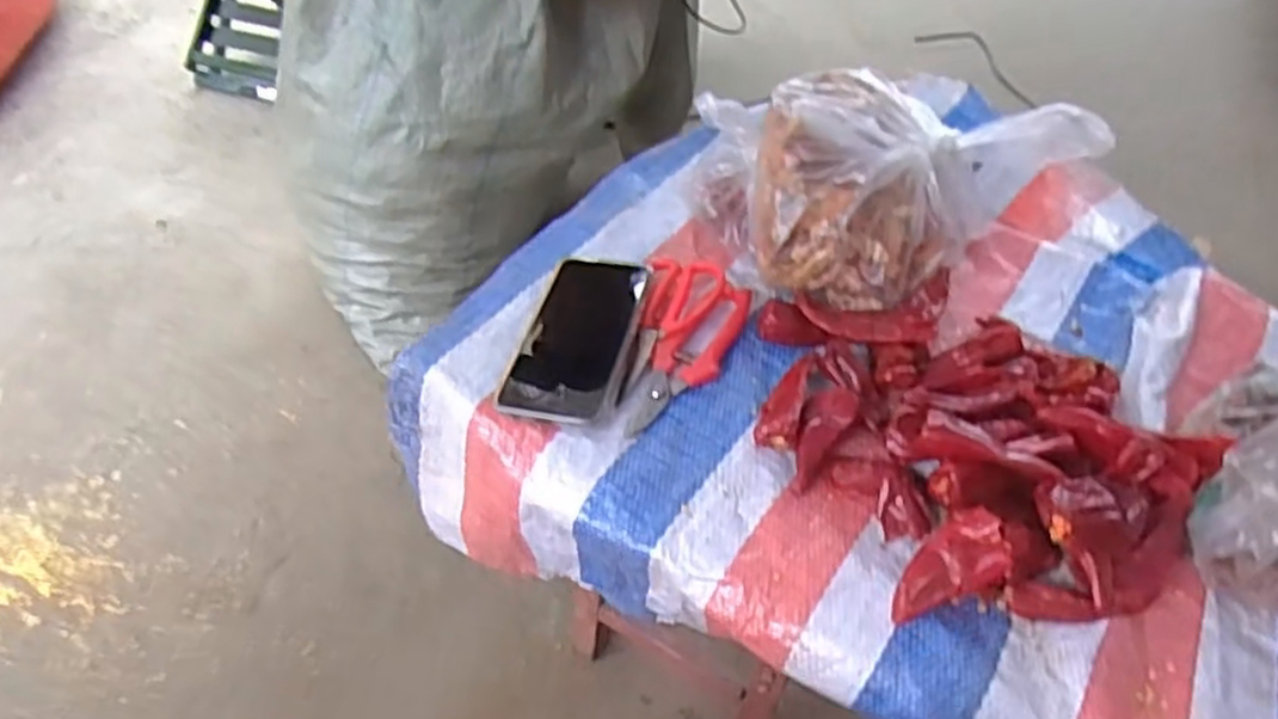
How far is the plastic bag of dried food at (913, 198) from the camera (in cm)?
73.6
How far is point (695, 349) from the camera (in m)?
0.646
